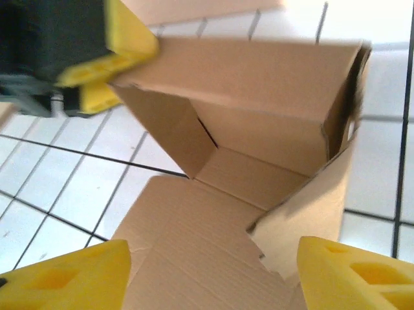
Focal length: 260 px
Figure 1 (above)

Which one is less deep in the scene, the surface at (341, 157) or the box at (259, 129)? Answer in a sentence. The surface at (341, 157) is nearer.
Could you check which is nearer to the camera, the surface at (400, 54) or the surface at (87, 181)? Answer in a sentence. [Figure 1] Pretty sure it's the surface at (400, 54).
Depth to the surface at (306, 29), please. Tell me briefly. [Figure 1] About 347 mm.
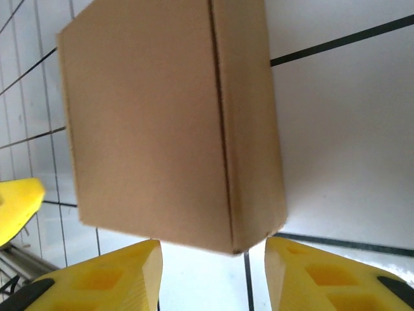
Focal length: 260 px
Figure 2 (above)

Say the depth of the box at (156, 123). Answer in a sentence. I'd estimate 135 mm.
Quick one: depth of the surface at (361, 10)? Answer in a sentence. It's about 116 mm away.
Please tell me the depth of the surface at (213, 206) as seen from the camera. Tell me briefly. Close to 115 mm.
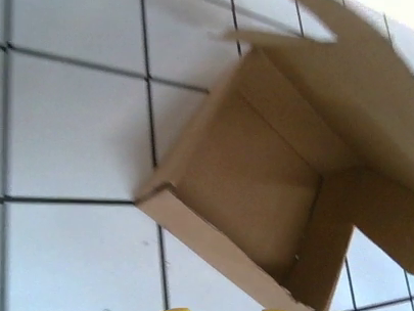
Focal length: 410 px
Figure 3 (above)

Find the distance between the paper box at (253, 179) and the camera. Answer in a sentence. The depth is 347 mm.
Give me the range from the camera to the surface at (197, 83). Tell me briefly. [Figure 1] Roughly 137 mm.
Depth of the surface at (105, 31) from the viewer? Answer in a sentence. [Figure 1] It's 139 mm away.
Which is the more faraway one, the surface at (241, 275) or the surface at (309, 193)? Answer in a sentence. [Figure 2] The surface at (241, 275), it's more distant.
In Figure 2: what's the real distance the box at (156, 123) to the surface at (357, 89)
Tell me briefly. Best guess: 100 mm.
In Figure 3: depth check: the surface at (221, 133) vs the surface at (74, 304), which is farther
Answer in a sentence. The surface at (221, 133) is the more distant one.
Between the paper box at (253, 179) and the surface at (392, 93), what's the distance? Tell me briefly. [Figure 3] Somewhere around 180 mm.
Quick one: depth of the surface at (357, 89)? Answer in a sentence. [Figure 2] It's 119 mm away.
